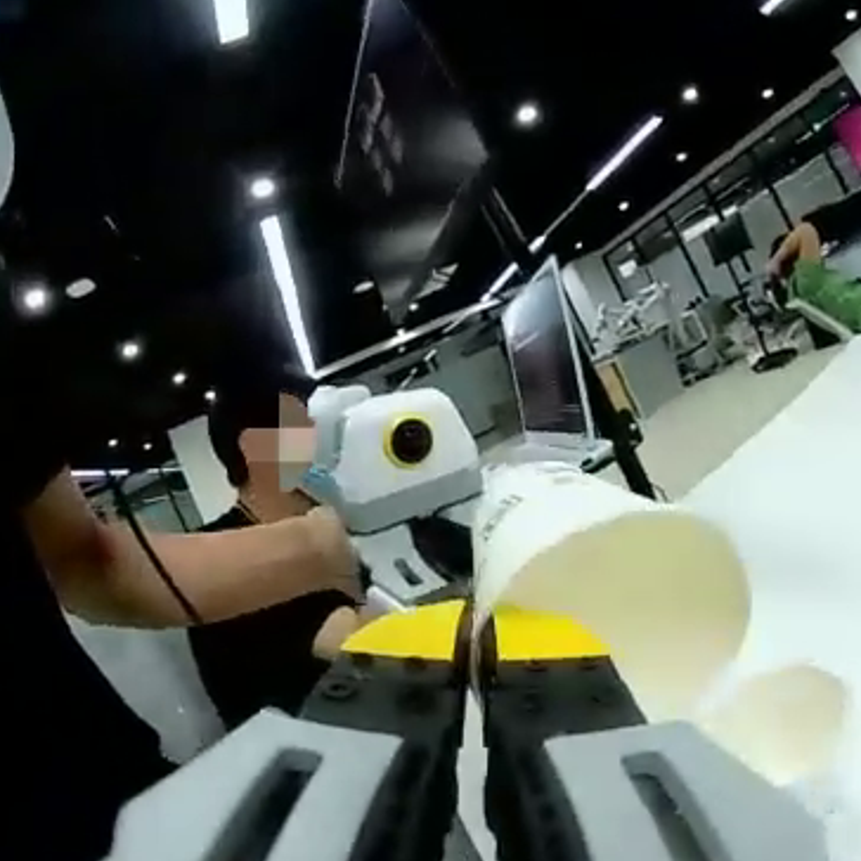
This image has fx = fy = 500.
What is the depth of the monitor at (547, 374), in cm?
73.9
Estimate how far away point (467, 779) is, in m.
0.301
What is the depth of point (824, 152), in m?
3.874
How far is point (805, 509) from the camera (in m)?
0.462
